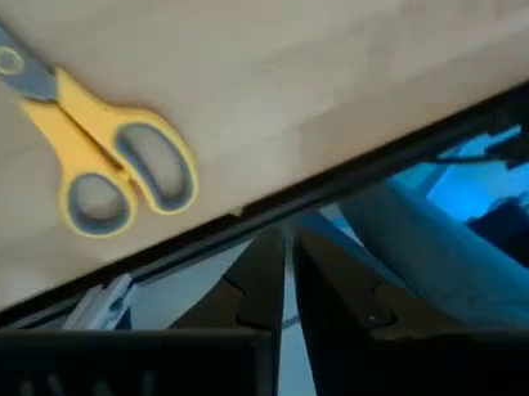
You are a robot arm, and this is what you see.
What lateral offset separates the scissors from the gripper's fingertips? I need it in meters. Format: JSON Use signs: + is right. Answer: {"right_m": -0.085}
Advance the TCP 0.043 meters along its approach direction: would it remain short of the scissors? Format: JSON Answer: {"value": true}
